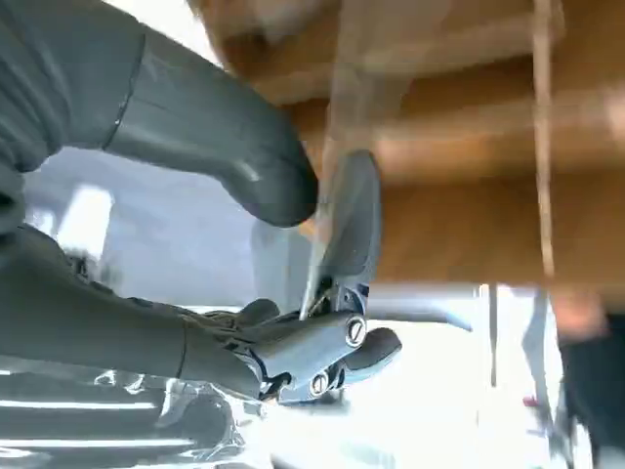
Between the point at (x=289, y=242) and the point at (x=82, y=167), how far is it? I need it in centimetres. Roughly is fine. 172 centimetres.
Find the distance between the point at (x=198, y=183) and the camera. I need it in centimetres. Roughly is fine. 241 centimetres.
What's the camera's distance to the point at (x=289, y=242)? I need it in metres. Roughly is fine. 1.29 metres.
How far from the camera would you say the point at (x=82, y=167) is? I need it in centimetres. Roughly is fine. 241 centimetres.
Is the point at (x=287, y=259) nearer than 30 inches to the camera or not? No.
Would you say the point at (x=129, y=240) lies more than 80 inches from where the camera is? Yes.
